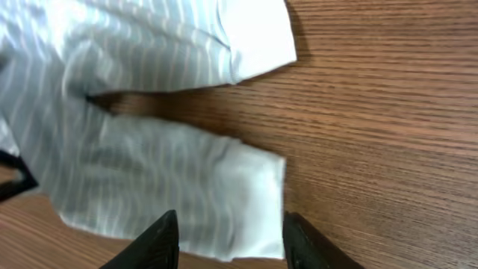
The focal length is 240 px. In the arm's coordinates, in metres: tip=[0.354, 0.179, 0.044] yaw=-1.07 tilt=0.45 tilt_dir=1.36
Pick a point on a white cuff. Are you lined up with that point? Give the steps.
White cuff: at (255, 19)
Where the gripper would land: (268, 180)
Error right in the image ≈ -0.008 m
Error up in the image ≈ 0.091 m
Image right, in the arm's axes = (cos(yaw), sin(yaw)) = (cos(-1.07), sin(-1.07)) = (0.480, -0.877)
Image up, in the arm's axes = (-sin(yaw), cos(yaw)) = (0.877, 0.480)
Move = error right × image right + error up × image up = -0.008 × (0.480, -0.877) + 0.091 × (0.877, 0.480) = (0.076, 0.051) m
Goal = tip + move = (0.354, 0.179) + (0.076, 0.051) = (0.430, 0.230) m
Length of the move = √(0.076² + 0.051²) = 0.092 m
Lined up (within 0.02 m)? 0.092 ≥ 0.02, so no
